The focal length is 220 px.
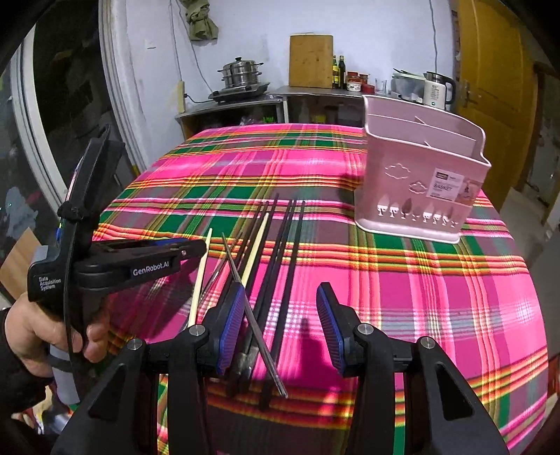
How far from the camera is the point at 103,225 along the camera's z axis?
11.73 inches

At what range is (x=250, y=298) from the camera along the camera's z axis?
0.617 ft

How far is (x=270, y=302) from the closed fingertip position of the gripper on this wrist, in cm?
5.9

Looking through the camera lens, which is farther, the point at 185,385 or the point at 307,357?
the point at 307,357

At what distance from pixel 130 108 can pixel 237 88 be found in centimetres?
68.2

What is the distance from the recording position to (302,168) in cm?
35.0

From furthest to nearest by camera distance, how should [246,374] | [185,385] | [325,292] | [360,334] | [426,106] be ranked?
[426,106] > [246,374] > [325,292] > [360,334] > [185,385]

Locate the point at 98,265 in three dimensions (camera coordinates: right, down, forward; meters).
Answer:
(-0.103, 0.017, 0.090)

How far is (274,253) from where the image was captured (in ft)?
0.73

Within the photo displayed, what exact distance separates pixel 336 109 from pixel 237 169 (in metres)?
1.33

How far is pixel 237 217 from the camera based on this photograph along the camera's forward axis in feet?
0.90

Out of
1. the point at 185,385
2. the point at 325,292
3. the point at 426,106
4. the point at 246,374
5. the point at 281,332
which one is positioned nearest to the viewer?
the point at 185,385

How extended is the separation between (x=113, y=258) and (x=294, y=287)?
0.490 feet

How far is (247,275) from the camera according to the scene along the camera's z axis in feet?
0.67

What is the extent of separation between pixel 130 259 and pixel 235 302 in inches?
2.88

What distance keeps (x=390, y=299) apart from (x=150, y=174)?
511mm

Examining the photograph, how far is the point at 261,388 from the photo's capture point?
0.13 meters

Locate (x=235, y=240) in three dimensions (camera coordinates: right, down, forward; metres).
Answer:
(-0.049, 0.006, 0.243)

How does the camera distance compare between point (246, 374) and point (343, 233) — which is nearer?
point (246, 374)

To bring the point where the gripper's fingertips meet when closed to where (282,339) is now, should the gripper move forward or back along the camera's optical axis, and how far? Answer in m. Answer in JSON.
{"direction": "forward", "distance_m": 0.028}

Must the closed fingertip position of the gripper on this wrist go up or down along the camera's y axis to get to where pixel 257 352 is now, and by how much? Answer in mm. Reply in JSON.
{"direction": "down", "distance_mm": 55}

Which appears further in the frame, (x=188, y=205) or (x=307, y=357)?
(x=188, y=205)

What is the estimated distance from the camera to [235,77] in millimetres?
1116

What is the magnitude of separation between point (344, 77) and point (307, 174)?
140.4 centimetres

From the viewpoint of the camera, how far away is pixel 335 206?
0.884 feet

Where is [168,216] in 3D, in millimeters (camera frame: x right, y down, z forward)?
(-166, -29, 295)

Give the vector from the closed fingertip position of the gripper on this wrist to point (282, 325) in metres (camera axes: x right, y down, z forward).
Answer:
(0.002, 0.038, 0.037)
